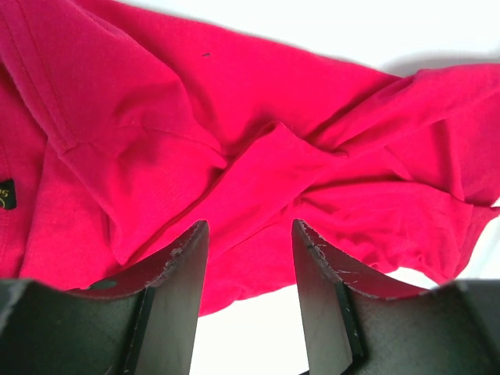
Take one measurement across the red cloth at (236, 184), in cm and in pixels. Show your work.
True span ≈ 21.0 cm
Edges: (216, 310), (260, 39)
Span in the image = √((260 − 216)² + (310 − 39)²) = 275 px
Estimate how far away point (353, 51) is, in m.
0.231
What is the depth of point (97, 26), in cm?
12.7
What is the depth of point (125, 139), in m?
0.165
